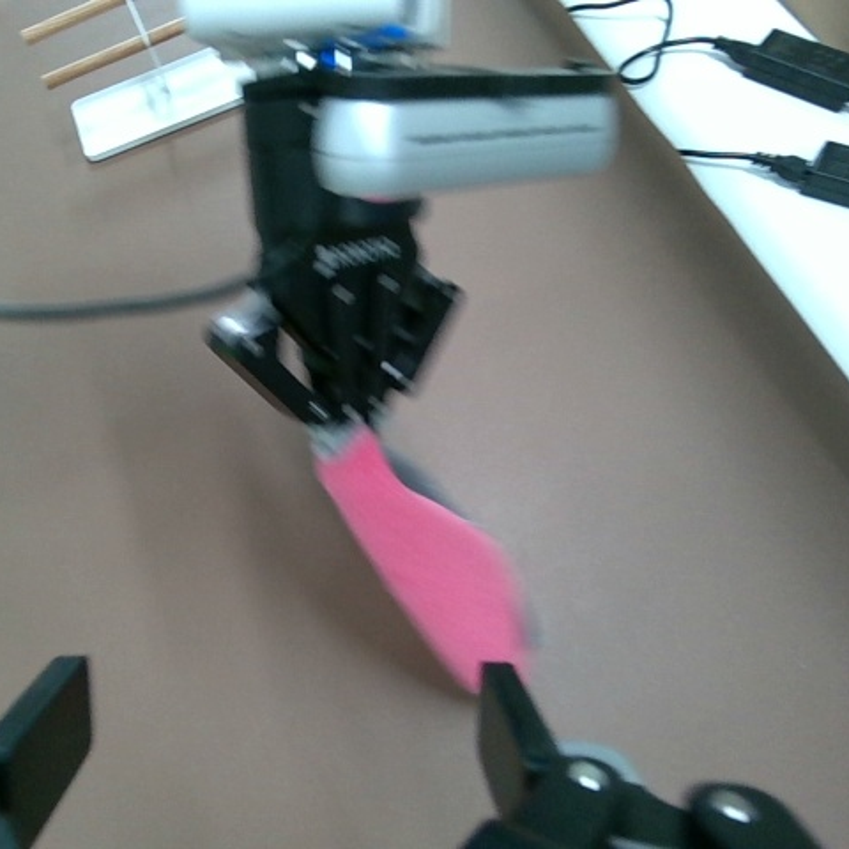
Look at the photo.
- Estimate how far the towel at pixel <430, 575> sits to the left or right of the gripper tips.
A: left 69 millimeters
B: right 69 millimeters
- B
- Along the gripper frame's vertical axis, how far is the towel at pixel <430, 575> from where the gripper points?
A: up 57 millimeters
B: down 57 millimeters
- B
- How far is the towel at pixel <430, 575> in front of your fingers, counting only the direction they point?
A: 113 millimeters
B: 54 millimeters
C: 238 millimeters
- C
